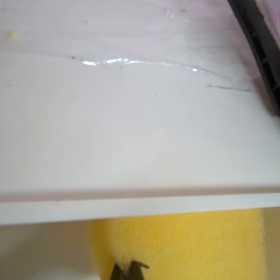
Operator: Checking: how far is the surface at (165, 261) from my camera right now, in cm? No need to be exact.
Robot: Roughly 10 centimeters.
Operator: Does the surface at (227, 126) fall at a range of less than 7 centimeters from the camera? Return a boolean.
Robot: false
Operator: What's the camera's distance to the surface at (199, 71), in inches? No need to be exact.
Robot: The surface at (199, 71) sits about 5 inches away.
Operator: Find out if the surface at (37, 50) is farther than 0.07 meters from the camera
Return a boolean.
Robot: true
